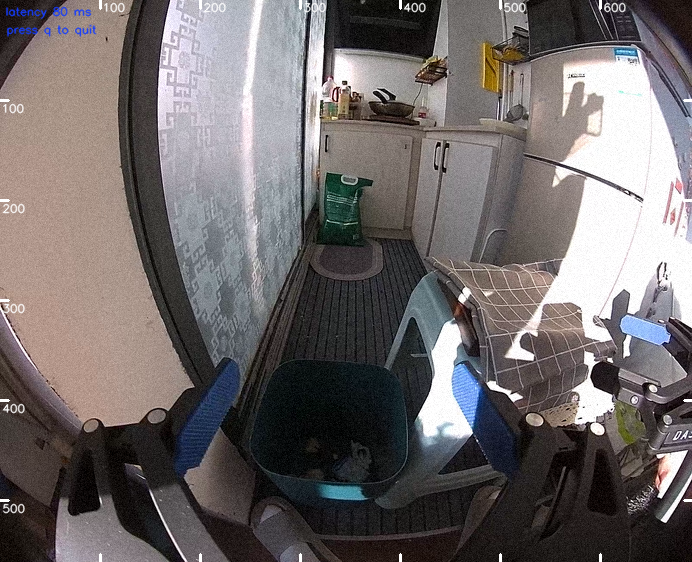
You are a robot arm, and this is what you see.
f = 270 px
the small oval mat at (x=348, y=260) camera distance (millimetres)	1390
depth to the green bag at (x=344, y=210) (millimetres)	1459
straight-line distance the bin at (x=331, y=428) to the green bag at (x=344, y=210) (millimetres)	1180
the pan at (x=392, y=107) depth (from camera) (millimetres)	1371
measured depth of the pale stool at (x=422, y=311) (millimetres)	413
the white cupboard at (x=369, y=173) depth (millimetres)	1440
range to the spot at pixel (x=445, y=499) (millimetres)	427
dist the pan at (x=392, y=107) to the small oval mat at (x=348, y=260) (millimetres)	1021
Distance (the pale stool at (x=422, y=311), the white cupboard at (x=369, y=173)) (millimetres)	1241
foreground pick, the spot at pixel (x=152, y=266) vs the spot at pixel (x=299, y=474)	spot at pixel (x=152, y=266)
